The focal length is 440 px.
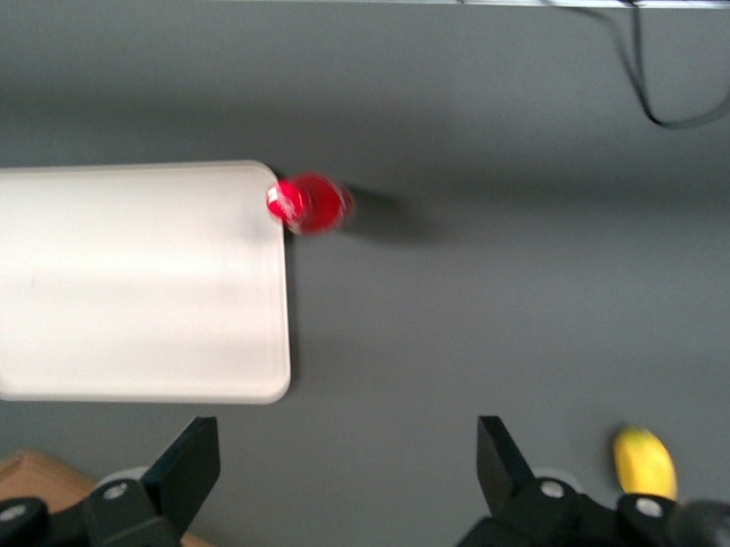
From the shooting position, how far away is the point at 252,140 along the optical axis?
0.477m

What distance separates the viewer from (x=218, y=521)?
0.537 meters

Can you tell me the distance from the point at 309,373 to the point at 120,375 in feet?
0.750

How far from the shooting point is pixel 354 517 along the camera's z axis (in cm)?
52.6

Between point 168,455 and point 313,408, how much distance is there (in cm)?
41.3

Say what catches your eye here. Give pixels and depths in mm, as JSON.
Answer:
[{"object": "tray", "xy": [138, 285], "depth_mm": 505}]

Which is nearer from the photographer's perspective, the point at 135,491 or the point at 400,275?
the point at 135,491

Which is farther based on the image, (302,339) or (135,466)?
(135,466)

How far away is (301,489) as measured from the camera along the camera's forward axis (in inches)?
20.67

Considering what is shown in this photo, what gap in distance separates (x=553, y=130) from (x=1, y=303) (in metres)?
0.660

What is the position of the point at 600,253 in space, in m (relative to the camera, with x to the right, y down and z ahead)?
(0.248, -0.022, 0.472)

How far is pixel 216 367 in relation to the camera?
1.678ft

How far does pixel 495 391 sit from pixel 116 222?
471mm

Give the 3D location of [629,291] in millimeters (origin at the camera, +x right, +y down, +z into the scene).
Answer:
(282, 19, 475)

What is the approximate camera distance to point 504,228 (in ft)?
1.555

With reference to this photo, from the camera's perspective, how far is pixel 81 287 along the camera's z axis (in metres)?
0.509

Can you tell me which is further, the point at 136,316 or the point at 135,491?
the point at 136,316

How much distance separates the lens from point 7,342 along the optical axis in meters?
0.523
